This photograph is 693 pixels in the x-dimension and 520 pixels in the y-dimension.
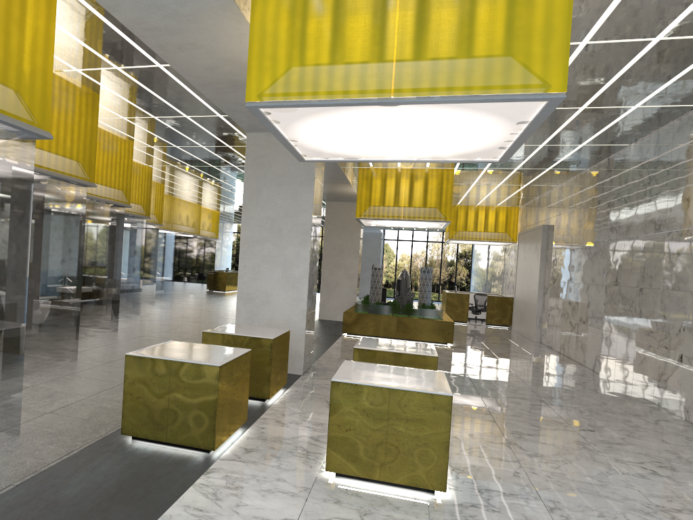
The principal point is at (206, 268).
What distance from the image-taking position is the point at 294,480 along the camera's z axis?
653 centimetres

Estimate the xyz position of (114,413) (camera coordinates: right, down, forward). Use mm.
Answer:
(-1399, 2198, 8786)

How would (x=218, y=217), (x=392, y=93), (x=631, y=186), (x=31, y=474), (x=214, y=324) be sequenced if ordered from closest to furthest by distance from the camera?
(x=392, y=93) → (x=31, y=474) → (x=631, y=186) → (x=214, y=324) → (x=218, y=217)

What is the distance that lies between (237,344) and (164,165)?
13.4 metres

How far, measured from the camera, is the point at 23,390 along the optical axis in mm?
9834

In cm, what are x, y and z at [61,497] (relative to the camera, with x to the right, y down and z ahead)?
(-143, 225, 568)

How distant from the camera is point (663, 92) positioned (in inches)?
404

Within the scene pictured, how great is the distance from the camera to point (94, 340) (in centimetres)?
1587

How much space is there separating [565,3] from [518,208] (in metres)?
25.7

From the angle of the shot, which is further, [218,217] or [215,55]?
[218,217]

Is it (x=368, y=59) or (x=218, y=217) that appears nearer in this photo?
(x=368, y=59)

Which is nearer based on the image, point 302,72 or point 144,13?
point 302,72

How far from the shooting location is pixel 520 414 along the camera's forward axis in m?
10.3

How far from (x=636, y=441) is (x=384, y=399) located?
563 centimetres

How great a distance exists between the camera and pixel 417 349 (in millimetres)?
9628

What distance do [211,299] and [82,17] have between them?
2653 cm

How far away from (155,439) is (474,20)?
230 inches

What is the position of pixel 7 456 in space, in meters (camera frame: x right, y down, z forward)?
(-2.31, 2.17, 6.71)

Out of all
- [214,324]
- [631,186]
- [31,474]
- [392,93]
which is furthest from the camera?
[214,324]

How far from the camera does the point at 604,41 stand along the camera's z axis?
27.3 ft

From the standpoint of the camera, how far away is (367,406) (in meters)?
6.46

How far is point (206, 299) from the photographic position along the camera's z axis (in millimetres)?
34201

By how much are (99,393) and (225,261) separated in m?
42.5
